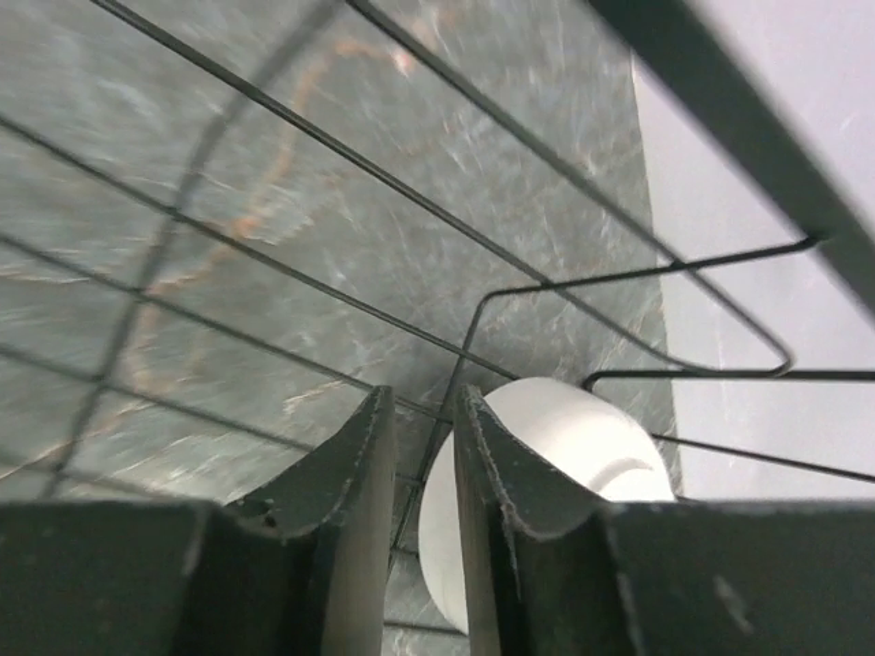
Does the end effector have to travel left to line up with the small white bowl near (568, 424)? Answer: No
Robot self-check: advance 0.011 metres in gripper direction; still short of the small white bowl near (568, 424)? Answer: Yes
